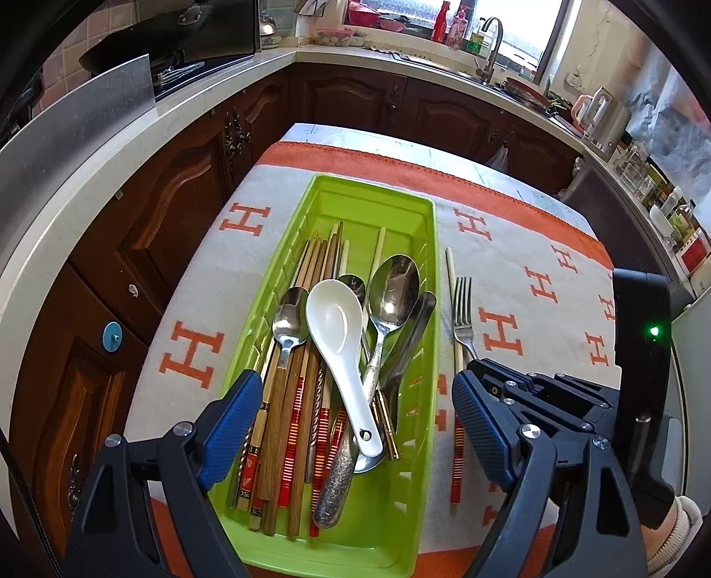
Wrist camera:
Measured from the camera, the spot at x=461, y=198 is 341 mm away.
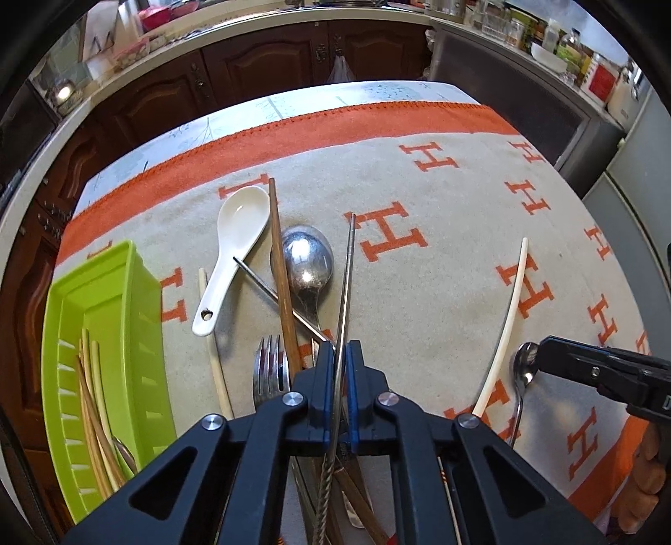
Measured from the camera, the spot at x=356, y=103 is 274 mm away.
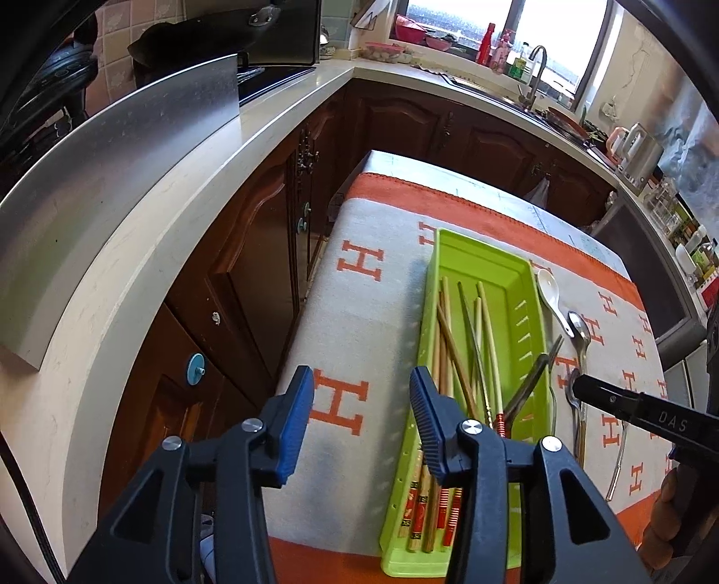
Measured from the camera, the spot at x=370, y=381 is 220 mm away.
